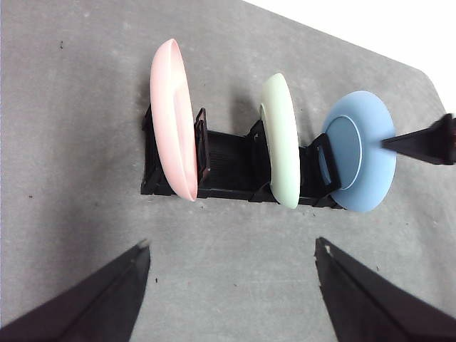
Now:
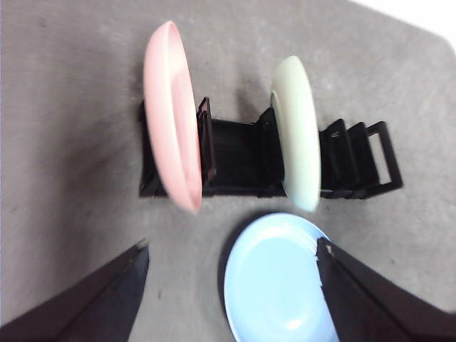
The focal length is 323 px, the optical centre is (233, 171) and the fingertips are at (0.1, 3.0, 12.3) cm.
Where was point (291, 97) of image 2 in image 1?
[276, 107]
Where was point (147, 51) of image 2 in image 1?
[152, 64]
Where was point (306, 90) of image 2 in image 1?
[288, 100]
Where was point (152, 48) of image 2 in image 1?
[157, 60]
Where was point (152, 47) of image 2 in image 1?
[156, 59]
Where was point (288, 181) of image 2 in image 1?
[273, 178]
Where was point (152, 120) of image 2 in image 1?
[156, 121]
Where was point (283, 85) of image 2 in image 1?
[269, 98]
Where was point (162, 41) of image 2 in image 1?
[166, 55]
